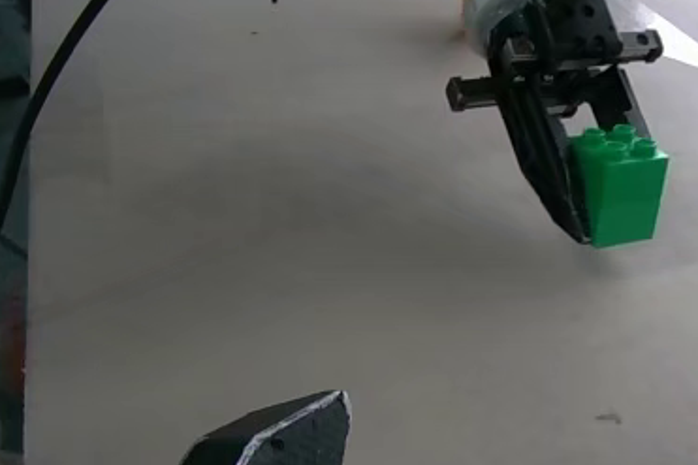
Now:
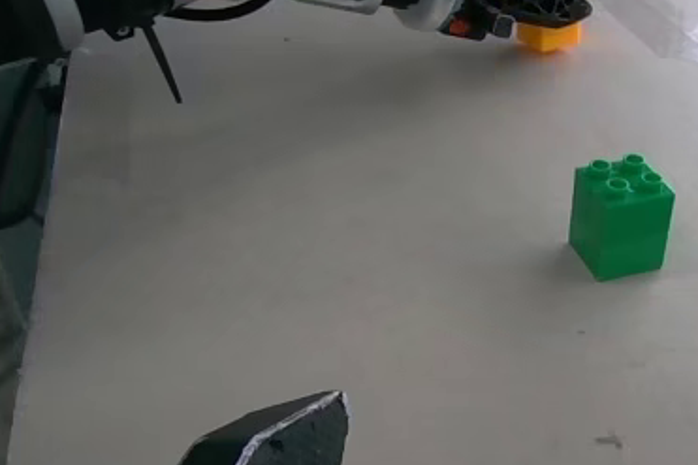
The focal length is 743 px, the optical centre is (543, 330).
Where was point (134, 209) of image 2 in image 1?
[120, 206]
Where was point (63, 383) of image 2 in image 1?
[70, 380]
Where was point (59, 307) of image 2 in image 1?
[56, 306]
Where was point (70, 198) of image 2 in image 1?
[52, 196]
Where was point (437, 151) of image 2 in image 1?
[418, 144]
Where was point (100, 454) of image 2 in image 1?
[118, 448]
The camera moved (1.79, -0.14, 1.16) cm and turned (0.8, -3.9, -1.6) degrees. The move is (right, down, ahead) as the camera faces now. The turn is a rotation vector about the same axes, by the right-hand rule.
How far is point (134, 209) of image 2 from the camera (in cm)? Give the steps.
Match in image 1: (120, 206)
Lens distortion: small
Corrected for the turn = (120, 206) rotated by (-0.8, 3.9, 1.6) degrees = (189, 210)
Disparity in x = 189 - 134 = 55 px
Pixels from centre = 189 - 543 = -354 px
Depth = (focal length × move right - pixels from centre × move ahead) / disparity = (743 × 1.79 - (-354) × 1.16) / 55 = (1329.97 - (-410.64)) / 55 = 1740.61 / 55 = 31.6 cm
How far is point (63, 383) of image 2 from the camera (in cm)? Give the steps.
Match in image 1: (70, 380)
Lens distortion: small
Corrected for the turn = (70, 380) rotated by (-0.8, 3.9, 1.6) degrees = (137, 376)
Disparity in x = 137 - 63 = 74 px
Pixels from centre = 137 - 543 = -406 px
Depth = (focal length × move right - pixels from centre × move ahead) / disparity = (743 × 1.79 - (-406) × 1.16) / 74 = (1329.97 - (-470.96)) / 74 = 1800.93 / 74 = 24.3 cm
